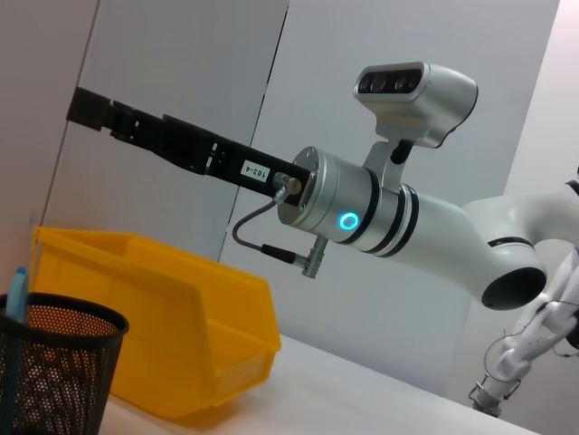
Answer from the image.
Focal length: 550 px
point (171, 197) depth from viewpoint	73.9 cm
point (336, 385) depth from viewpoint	68.9 cm
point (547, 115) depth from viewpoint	235.6 cm
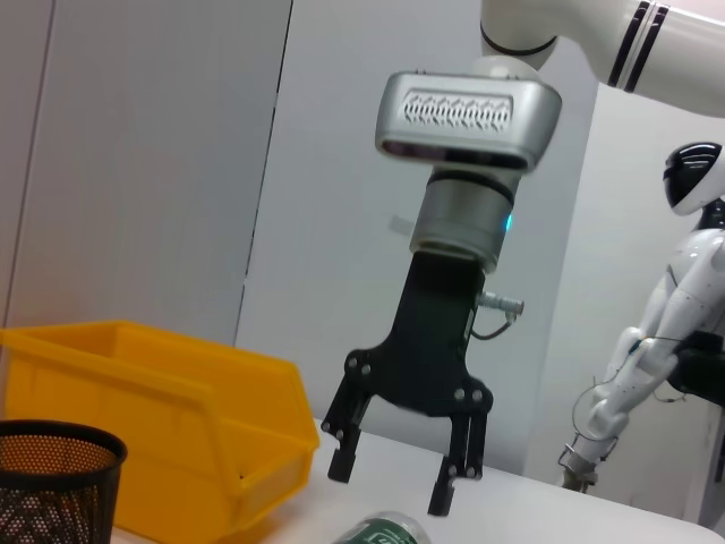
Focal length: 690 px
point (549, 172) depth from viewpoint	82.1 cm
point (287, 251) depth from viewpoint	90.1 cm
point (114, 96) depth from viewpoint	61.1 cm
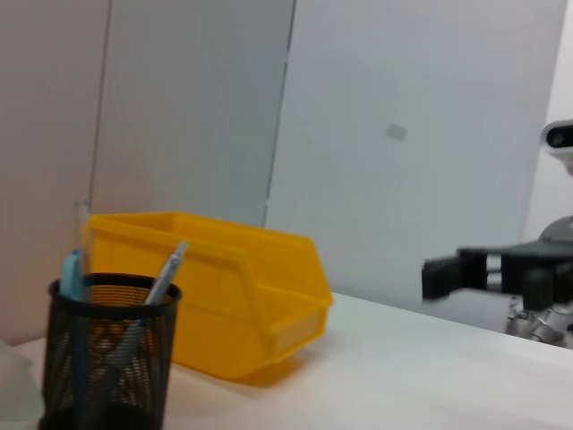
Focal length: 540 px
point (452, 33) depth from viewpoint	80.0 cm
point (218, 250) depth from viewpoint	45.7 cm
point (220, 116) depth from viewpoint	74.6 cm
